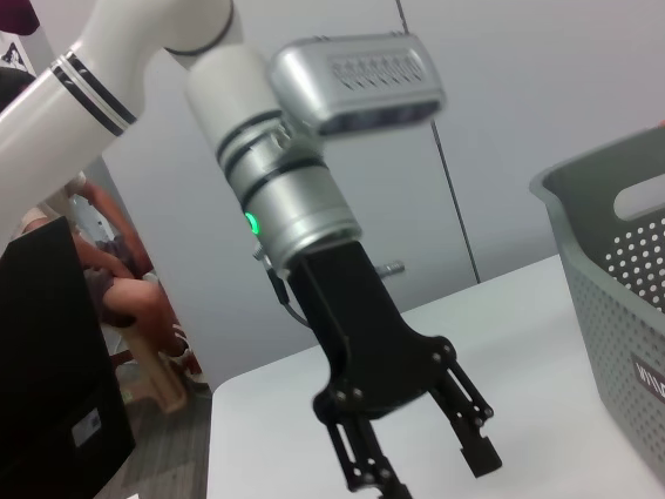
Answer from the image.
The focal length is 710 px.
Point (556,94) lies at roughly 33.9 in from the camera.
Point (618,1) appears at a camera distance of 32.7 in.
The image puts point (558,117) at a depth of 34.3 in.
The depth of point (81,5) exceeds that of point (562,337) by 4.8 in.
